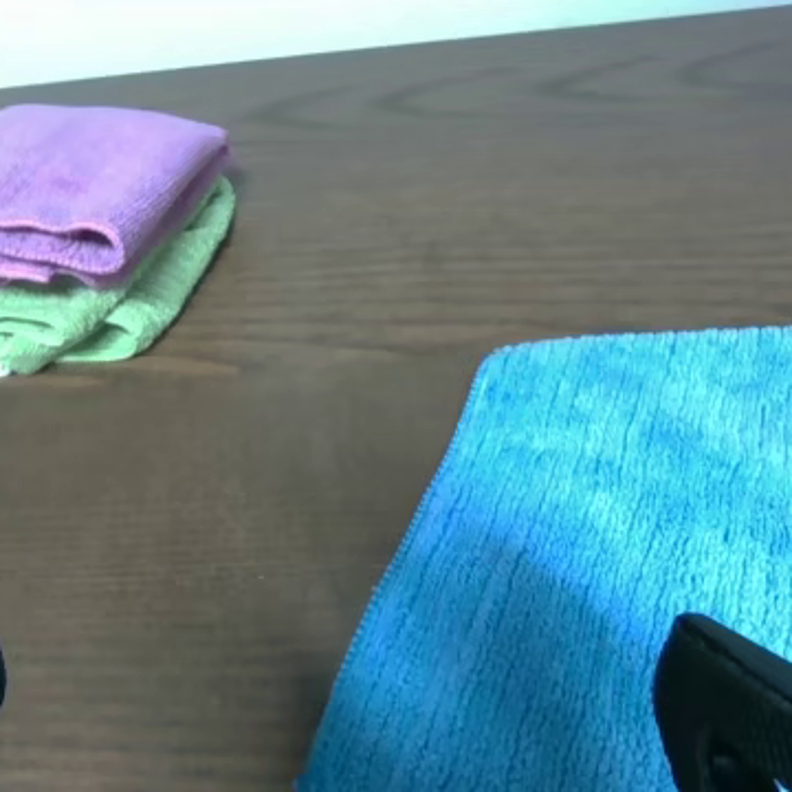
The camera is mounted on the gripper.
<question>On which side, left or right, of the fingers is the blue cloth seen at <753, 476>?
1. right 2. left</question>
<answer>1.</answer>
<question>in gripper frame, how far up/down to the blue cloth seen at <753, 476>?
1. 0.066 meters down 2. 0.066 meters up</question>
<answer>1.</answer>
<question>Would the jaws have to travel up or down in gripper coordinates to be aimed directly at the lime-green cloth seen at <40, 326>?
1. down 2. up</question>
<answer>1.</answer>
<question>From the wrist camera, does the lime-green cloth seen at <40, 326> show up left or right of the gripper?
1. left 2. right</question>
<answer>1.</answer>
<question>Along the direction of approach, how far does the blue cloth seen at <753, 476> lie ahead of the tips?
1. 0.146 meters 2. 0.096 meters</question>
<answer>1.</answer>
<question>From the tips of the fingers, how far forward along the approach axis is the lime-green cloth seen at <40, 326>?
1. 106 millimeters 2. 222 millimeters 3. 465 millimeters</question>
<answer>2.</answer>
